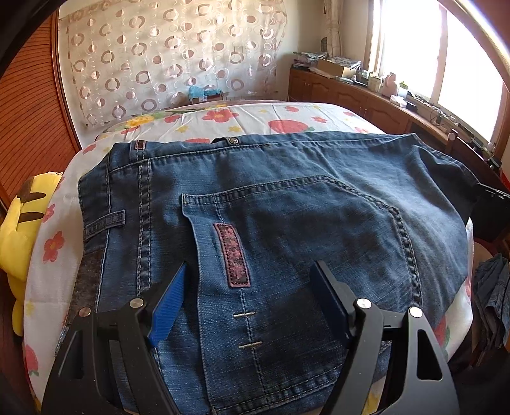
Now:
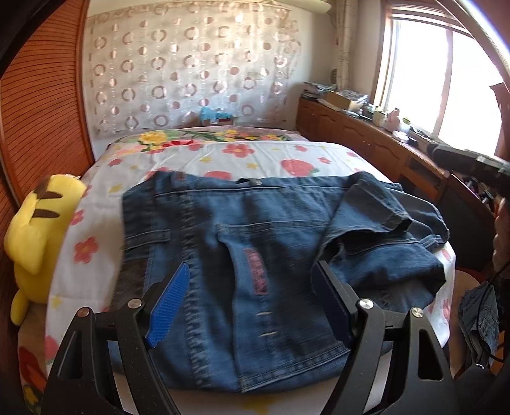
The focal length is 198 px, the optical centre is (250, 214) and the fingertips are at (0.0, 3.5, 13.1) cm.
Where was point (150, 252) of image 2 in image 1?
[107, 239]
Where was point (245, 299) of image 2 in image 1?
[215, 296]
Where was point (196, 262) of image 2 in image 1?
[152, 248]
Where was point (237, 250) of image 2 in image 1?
[204, 226]
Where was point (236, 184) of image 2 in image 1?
[208, 145]
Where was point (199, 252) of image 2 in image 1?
[157, 235]
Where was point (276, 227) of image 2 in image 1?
[260, 191]
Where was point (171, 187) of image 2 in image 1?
[129, 159]
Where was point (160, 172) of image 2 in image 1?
[118, 144]
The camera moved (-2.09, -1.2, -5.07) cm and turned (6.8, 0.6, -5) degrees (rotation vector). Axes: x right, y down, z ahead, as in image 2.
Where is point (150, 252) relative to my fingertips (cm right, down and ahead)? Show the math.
Same point in image 1: (107, 239)
Lens distortion: too large to triangulate
Estimated depth ≈ 17.3 cm
Right of the camera ≈ -9.7 cm
Down from the camera ≈ 3.6 cm
Offset = (right, down, depth) − fingertips = (-9.7, 3.6, 17.3) − (0.0, 3.5, 13.1) = (-9.7, 0.1, 4.2) cm
Between the fingers? no
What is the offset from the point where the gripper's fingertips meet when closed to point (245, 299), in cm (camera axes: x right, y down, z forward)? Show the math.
Same point in image 1: (215, 296)
Lens distortion: small
Corrected for the turn = (215, 296) rotated by (-6.8, -0.6, 5) degrees = (202, 322)
Parallax in x = 202 − 245 = -43 px
Pixels from centre = 202 − 250 = -48 px
Depth = (focal length × move right − pixels from centre × move ahead) / parallax = (198 × (-2.09) − (-48) × (-5.07)) / (-43) = (-413.82 − 243.36) / (-43) = -657.18 / (-43) = 15.3 cm
Right of the camera ≈ -0.4 cm
Down from the camera ≈ 7.1 cm
Offset = (right, down, depth) − fingertips = (-0.4, 7.1, 15.3) − (0.0, 3.5, 13.1) = (-0.4, 3.6, 2.2) cm
Between the fingers? no
